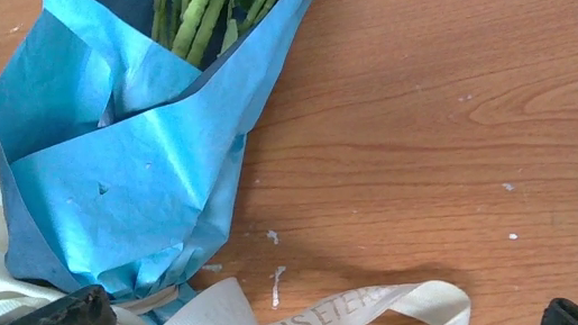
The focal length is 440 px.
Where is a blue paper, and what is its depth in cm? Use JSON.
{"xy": [121, 141], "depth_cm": 17.7}
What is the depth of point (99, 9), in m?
0.192
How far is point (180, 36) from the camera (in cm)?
20.9
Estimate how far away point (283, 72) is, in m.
0.238
